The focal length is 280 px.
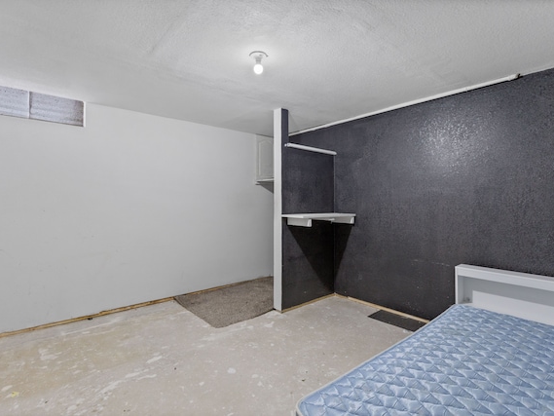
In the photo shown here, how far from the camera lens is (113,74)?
2388 mm

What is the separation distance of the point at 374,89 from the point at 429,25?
995 mm

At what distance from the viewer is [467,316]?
2.09 m

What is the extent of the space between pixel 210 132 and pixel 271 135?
112 centimetres

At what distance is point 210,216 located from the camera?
4.15 m

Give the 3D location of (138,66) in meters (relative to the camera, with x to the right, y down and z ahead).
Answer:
(-1.14, -1.16, 2.25)

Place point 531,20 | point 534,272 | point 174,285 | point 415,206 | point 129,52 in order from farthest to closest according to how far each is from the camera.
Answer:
point 174,285, point 415,206, point 534,272, point 129,52, point 531,20

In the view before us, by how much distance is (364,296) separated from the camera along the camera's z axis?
3587mm

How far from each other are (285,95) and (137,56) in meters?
1.43

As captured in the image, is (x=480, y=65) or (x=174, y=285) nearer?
(x=480, y=65)

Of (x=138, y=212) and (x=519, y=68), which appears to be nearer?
(x=519, y=68)

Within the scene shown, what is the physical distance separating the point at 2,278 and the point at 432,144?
456cm

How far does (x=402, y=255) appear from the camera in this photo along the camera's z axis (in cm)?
321

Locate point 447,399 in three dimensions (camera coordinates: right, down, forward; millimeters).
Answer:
(713, 805, 1174)

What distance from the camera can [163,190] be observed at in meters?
3.69

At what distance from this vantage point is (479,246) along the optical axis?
2672 millimetres

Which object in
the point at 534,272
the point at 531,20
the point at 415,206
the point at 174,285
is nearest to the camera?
the point at 531,20

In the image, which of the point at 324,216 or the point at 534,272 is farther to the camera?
the point at 324,216

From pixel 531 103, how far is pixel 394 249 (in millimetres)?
1809

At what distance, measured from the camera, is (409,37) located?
1885mm

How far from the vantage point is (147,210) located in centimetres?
356

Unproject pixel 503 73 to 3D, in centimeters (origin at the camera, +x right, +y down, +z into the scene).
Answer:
(195, -115, 242)

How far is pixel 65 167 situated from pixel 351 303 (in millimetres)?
3752
